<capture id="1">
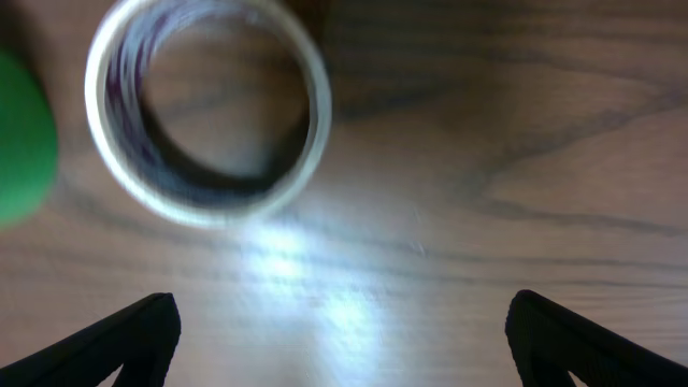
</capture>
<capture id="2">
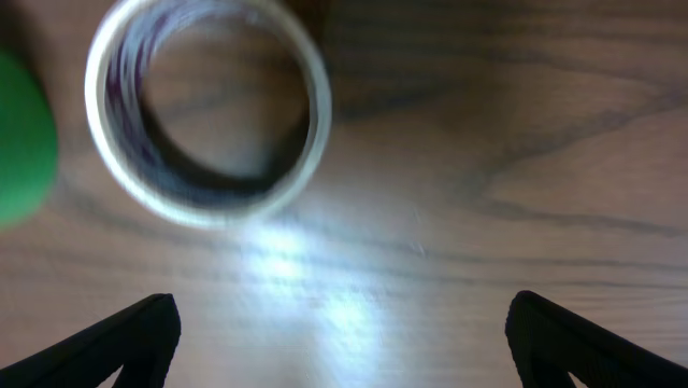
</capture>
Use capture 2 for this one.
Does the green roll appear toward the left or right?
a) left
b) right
a) left
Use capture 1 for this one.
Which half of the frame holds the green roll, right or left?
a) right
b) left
b) left
